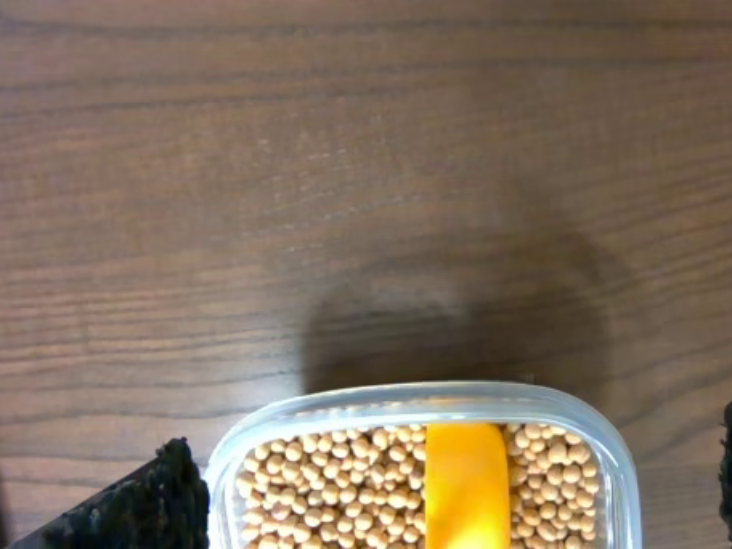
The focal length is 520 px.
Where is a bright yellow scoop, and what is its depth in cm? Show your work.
Location: (467, 463)
Opposite edges: (426, 500), (508, 500)
Size in the image = 508 - 426 = 82 px
Actual size ~ 2.9 cm
Depth = focal length * actual size / size in the image = 520 * 2.9 / 82 = 18.4 cm
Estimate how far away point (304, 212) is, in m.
0.243
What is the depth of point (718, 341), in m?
0.250
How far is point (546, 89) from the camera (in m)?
0.233
